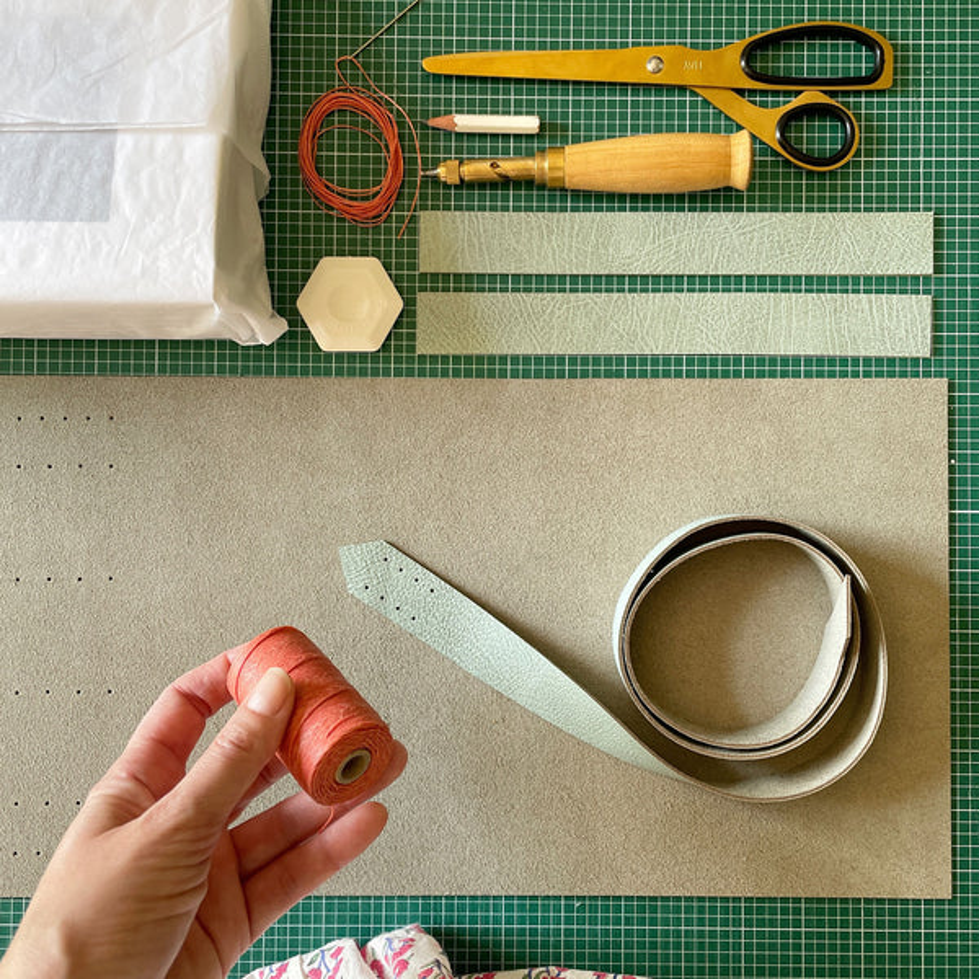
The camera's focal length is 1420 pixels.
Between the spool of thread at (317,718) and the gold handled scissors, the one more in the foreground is the spool of thread.
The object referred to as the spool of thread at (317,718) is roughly 0.08 m long.
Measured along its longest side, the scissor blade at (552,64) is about 0.12 m.
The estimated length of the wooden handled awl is 0.15 m.
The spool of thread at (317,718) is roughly 0.04 m across.
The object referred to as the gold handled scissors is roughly 0.23 m long.
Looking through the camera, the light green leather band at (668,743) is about 0.70 m away.
